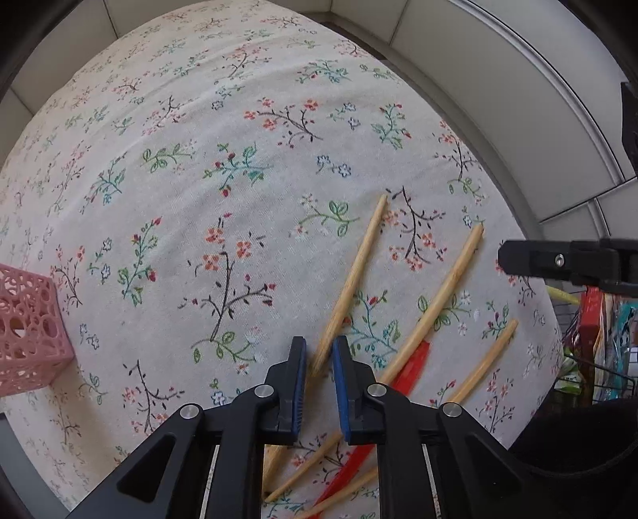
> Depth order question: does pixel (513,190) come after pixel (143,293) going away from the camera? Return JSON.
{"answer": true}
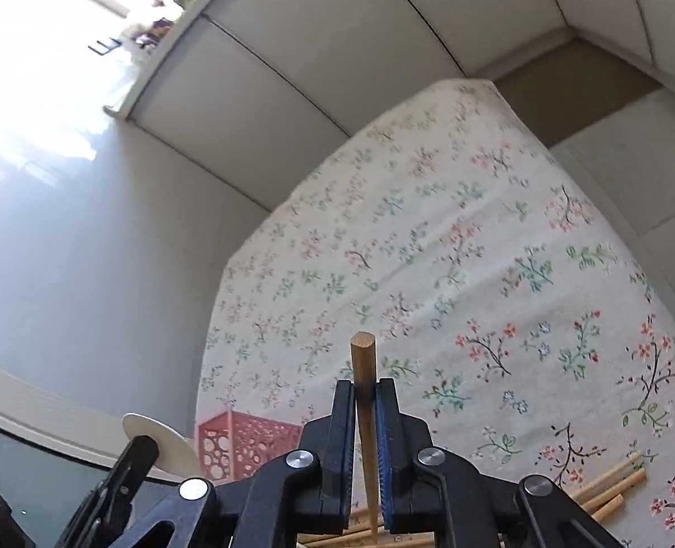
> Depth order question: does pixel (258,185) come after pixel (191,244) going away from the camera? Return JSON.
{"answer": true}
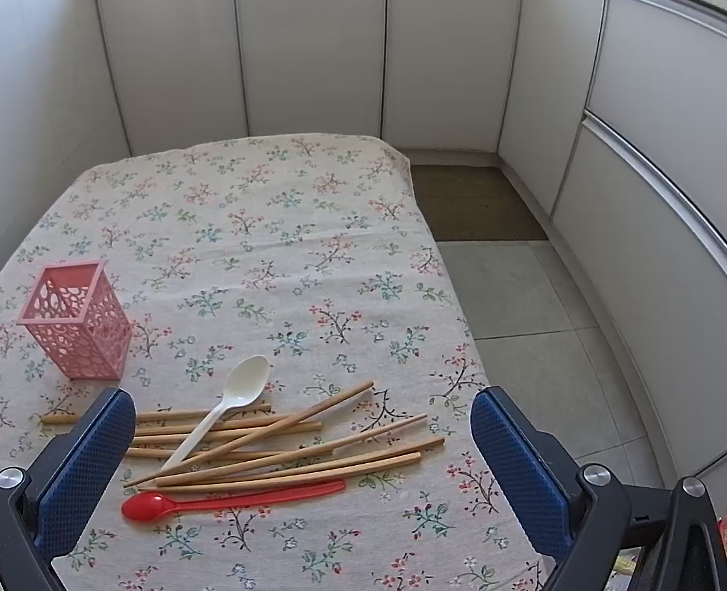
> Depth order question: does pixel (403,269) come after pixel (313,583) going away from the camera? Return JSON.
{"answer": true}
